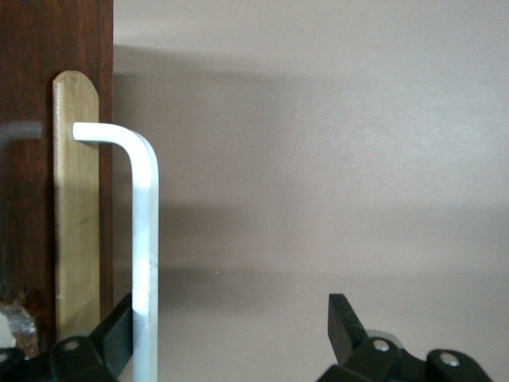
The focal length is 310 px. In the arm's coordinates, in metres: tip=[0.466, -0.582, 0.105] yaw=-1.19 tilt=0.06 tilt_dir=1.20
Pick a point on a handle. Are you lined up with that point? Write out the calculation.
Handle: at (87, 131)
Where the gripper would land: (251, 257)
Gap right in the picture ≈ -0.057 m
Gap up in the picture ≈ 0.092 m
Picture right, in the arm's axes = (cos(yaw), sin(yaw)) = (cos(-1.19), sin(-1.19)) = (0.372, -0.928)
Picture up, in the arm's axes = (-sin(yaw), cos(yaw)) = (0.928, 0.372)
Move = gap right * picture right + gap up * picture up = -0.057 * (0.372, -0.928) + 0.092 * (0.928, 0.372) = (0.064, 0.087) m
Target = tip + move = (0.466, -0.582) + (0.064, 0.087) = (0.530, -0.495) m
Length of the move = sqrt(0.064^2 + 0.087^2) = 0.108 m
Lined up (within 0.02 m)? 0.108 >= 0.02, so no
